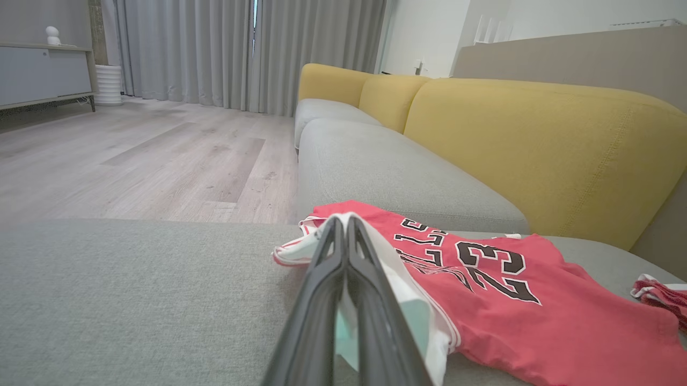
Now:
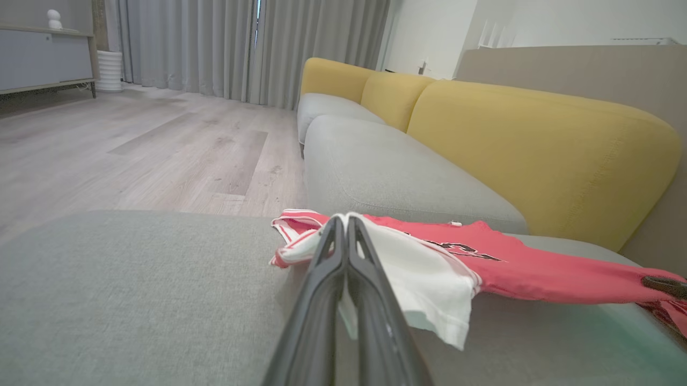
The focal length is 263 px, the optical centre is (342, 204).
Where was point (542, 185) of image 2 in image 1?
[543, 181]
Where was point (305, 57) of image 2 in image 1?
[302, 64]
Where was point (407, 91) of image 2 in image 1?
[403, 91]
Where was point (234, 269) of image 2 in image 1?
[166, 281]
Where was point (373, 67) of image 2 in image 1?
[371, 71]
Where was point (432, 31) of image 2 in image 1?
[428, 31]
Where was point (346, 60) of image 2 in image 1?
[344, 65]
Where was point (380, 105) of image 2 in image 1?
[377, 108]
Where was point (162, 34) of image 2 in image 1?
[161, 47]
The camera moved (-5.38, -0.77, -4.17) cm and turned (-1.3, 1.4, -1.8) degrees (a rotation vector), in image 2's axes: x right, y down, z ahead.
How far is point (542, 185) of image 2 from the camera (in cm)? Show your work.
Match in image 1: (543, 181)
Lens distortion: small
Without the rotation = (543, 181) rotated by (1.3, -1.4, 1.8) degrees = (534, 182)
Disparity in x = 534 - 542 = -8 px, too small to triangulate
Depth ≈ 73.1 cm
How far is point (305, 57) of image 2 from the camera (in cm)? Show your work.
Match in image 1: (302, 64)
Lens distortion: small
Without the rotation = (302, 64) rotated by (1.3, -1.4, 1.8) degrees = (299, 54)
Disparity in x = 299 - 305 = -6 px, too small to triangulate
Depth ≈ 320.9 cm
